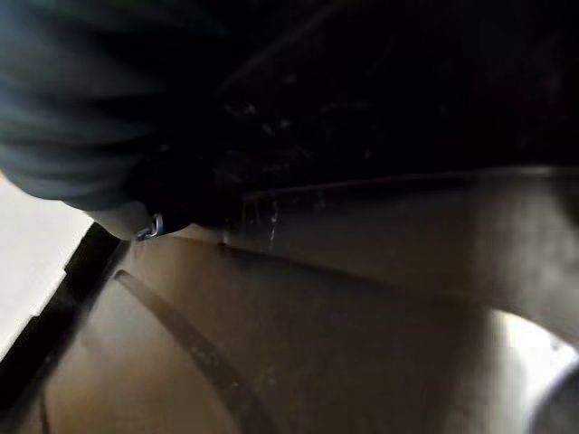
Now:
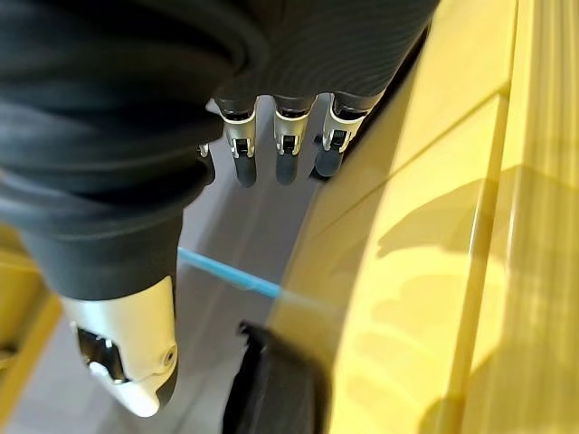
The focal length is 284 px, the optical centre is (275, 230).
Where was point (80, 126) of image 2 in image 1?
moved
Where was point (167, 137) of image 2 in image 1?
on the gripper
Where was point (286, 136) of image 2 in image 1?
moved
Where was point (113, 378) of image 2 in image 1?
moved
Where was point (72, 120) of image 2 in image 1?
moved
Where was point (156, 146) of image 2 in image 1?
on the gripper
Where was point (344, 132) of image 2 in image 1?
moved
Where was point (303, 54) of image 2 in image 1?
moved
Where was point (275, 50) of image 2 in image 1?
moved
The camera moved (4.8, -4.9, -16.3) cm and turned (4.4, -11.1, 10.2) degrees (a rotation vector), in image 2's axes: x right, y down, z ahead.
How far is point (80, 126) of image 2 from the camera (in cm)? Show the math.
Match in image 1: it moved, so can't triangulate
Depth ≈ 4.6 cm
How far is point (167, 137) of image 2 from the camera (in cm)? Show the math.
Match in image 1: it moves with the camera, so can't triangulate
Depth ≈ 5.2 cm
